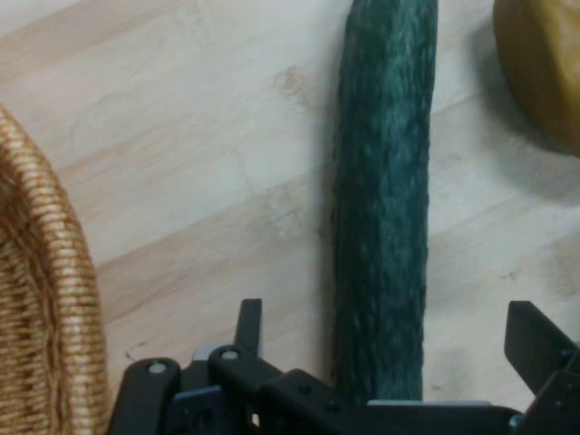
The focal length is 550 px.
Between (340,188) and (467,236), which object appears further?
(467,236)

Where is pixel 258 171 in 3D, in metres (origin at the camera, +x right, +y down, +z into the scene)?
(-0.014, -0.020, 0.243)

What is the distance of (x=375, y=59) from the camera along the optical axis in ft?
0.694

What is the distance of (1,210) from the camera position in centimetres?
23.2

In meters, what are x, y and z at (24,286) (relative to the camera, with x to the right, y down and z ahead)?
(-0.112, 0.029, 0.232)

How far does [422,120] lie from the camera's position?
0.210m

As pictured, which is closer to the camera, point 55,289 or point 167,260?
point 55,289

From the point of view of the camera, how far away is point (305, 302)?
233 millimetres

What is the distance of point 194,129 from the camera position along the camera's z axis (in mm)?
247

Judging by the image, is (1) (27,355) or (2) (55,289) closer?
(2) (55,289)

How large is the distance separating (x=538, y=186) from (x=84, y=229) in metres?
0.197

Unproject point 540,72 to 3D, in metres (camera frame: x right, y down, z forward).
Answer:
(0.096, -0.056, 0.212)

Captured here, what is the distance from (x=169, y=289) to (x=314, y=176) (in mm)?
80

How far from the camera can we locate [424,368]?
0.227 metres

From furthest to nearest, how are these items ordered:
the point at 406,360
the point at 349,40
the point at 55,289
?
1. the point at 349,40
2. the point at 406,360
3. the point at 55,289

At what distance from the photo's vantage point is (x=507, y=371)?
0.741 feet

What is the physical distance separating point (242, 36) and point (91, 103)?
0.246 feet

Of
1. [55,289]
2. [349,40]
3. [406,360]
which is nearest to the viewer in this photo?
[55,289]

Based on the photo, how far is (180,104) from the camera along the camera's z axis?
0.818ft

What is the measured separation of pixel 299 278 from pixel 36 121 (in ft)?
0.453

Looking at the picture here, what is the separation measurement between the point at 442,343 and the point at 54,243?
6.08 inches

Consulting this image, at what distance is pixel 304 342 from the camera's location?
0.754 ft

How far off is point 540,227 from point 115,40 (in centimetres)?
20.7
